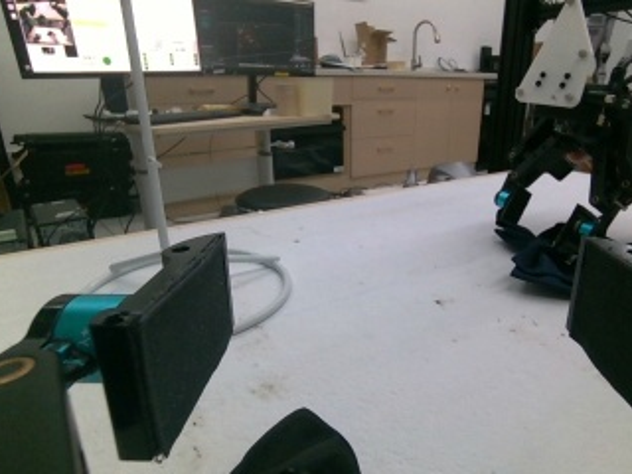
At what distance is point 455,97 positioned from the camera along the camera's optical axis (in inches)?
130.35

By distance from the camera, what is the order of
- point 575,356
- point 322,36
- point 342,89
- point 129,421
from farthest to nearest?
point 322,36, point 342,89, point 575,356, point 129,421

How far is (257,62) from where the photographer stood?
189.9 centimetres

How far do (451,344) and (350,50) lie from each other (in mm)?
3316

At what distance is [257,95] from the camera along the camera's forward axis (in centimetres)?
208.3

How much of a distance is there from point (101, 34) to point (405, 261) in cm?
154.5

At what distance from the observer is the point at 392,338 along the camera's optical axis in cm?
23.6

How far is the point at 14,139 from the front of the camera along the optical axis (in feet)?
7.674

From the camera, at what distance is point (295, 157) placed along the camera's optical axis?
115.00 inches

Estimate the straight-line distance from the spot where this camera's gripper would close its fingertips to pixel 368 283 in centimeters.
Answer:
19.4

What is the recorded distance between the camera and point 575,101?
11.40 inches

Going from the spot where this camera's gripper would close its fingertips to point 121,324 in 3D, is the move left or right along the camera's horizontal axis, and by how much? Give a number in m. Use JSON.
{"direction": "left", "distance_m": 0.048}

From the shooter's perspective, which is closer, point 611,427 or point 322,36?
point 611,427

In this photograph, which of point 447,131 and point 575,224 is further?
point 447,131

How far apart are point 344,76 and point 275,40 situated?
3.335 ft

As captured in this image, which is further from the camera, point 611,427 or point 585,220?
point 585,220

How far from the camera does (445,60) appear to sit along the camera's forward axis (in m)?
3.549

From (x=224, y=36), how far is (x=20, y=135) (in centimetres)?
131.9

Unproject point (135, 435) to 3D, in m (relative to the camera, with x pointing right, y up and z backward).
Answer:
(-0.027, -0.030, -0.067)

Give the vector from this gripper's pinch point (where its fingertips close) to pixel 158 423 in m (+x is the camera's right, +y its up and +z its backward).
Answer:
(-0.044, -0.021, 0.045)

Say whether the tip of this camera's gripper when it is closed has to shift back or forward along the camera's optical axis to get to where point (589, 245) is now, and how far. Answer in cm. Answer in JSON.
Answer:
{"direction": "back", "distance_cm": 2.6}

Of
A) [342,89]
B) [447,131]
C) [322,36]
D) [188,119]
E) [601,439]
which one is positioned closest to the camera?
[601,439]

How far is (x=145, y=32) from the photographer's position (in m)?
1.568

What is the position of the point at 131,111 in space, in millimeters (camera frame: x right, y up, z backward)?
(-671, 460, -1637)

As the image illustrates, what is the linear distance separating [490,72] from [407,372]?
3.949 metres

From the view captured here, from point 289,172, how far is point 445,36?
1.854 m

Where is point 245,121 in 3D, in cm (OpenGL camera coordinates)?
(-24.0, 40.3, -152.4)
